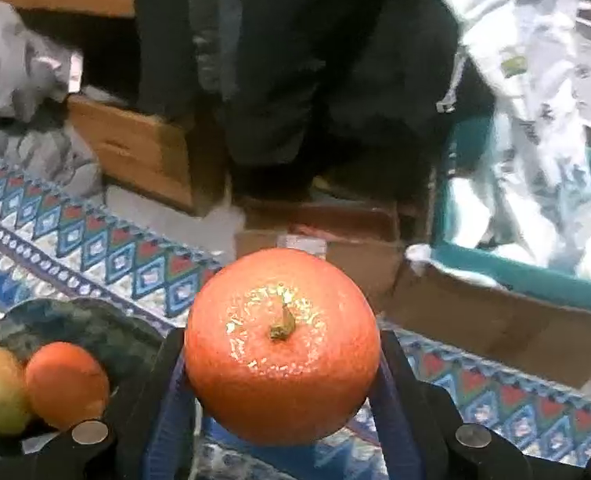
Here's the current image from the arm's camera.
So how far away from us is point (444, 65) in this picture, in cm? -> 53.8 centimetres
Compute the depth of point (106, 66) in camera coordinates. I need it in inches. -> 39.6 inches
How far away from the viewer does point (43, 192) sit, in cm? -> 48.9 centimetres
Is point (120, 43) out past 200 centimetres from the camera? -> no
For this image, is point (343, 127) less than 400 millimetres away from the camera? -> no
